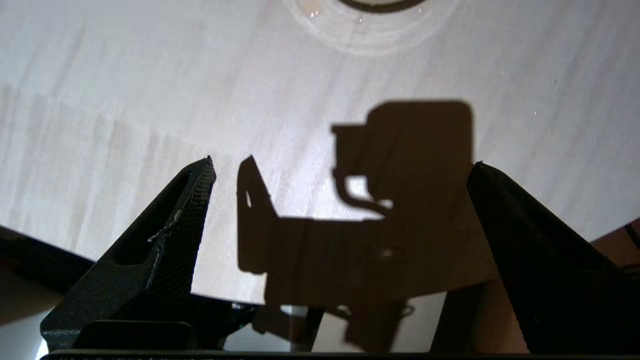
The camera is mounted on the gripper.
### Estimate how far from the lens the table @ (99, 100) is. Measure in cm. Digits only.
17.3

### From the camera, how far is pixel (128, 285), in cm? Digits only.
7.0

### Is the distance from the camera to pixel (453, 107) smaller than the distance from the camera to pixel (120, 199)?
yes

